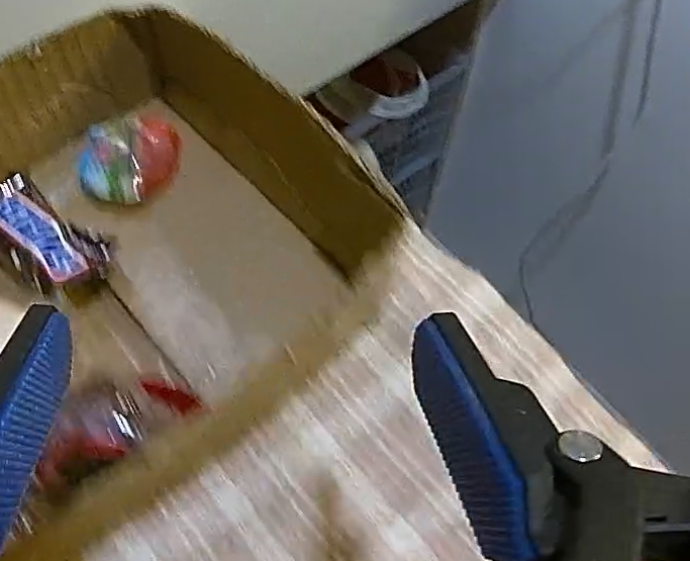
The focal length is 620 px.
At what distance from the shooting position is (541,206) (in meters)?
0.76

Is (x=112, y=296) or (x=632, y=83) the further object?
(x=632, y=83)

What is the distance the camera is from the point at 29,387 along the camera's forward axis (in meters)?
0.09

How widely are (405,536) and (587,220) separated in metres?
0.59

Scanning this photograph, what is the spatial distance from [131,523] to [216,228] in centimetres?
12.6

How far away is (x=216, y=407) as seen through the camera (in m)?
0.16

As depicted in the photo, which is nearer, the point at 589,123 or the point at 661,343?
the point at 589,123

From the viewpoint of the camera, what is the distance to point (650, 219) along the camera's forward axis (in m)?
0.63

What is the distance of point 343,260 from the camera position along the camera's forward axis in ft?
0.82

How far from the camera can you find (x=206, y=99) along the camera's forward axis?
0.873ft

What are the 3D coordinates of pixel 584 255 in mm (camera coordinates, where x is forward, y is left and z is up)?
(742, -300, 21)

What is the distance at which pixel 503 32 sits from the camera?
64.8cm

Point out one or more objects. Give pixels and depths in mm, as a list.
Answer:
- woven mat (333, 513): 212 mm
- dark red-edged packet (101, 423): 174 mm
- cardboard box (293, 150): 236 mm

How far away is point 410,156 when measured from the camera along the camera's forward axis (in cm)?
77.7

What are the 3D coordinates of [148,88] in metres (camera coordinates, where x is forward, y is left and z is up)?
(0.282, 0.095, 0.092)

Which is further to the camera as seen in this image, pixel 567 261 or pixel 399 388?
pixel 567 261

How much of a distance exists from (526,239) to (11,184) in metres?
0.69

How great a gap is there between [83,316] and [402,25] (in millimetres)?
400
